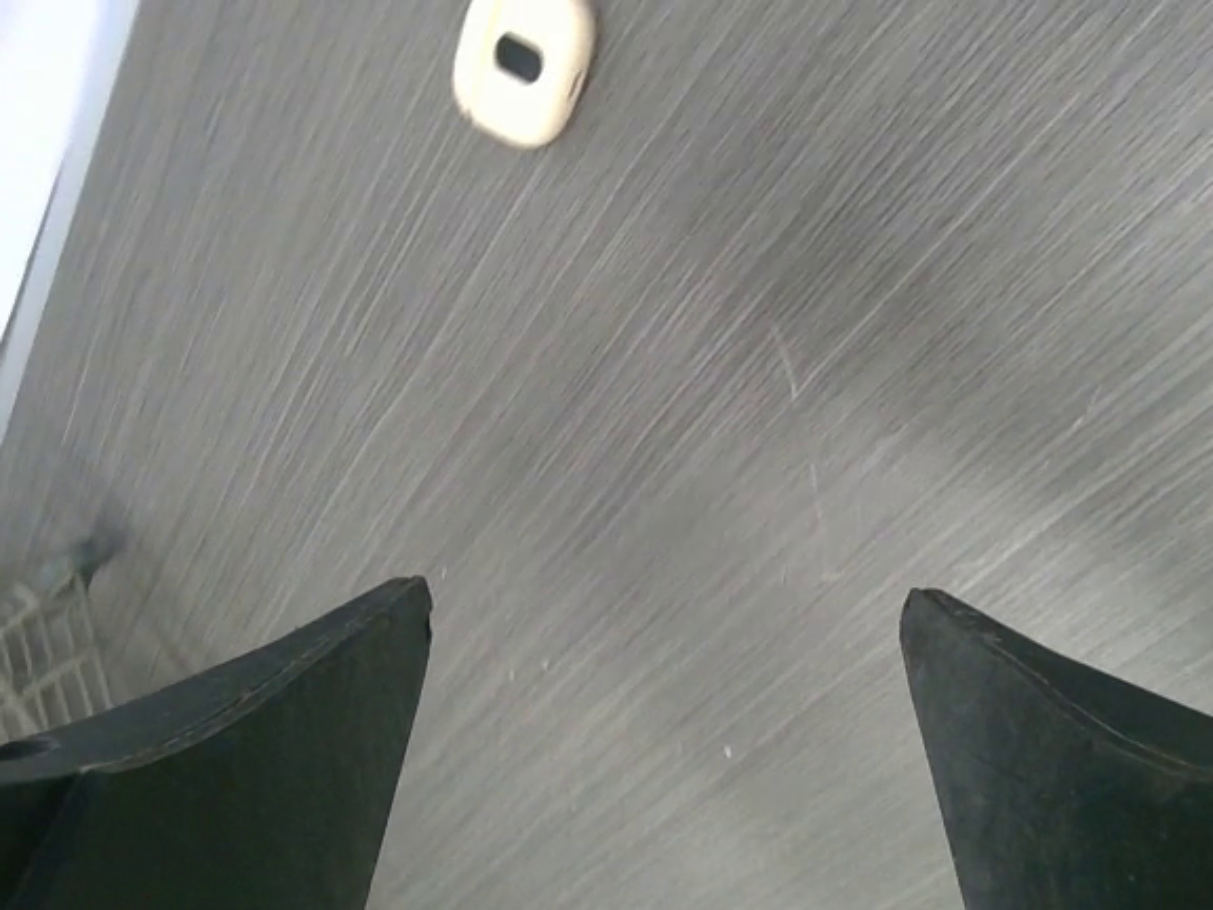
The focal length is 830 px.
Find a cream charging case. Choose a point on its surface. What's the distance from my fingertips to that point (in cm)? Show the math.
Where the fingertips would meet: pixel (661, 604), depth ≈ 14.9 cm
Cream charging case: pixel (521, 62), depth ≈ 27.0 cm
Ahead = object depth - fingertip depth = 27.0 - 14.9 = 12.1 cm
Right of the fingertips ≈ -4.9 cm
Down from the fingertips ≈ -16.4 cm
Distance = √(ahead² + right² + down²) = √(12.1² + (-4.9)² + (-16.4)²) = 21.0 cm
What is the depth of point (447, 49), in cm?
30.4
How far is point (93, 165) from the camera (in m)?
0.395
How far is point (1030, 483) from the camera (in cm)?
26.8
